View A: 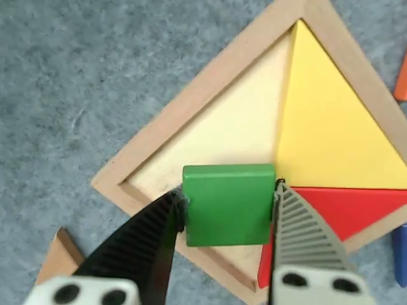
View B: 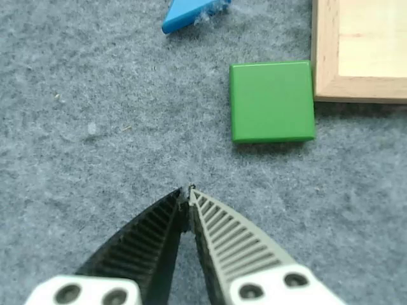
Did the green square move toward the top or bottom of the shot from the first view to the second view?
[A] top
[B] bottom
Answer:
A
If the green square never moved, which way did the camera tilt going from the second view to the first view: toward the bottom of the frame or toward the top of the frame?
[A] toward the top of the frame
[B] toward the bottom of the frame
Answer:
A
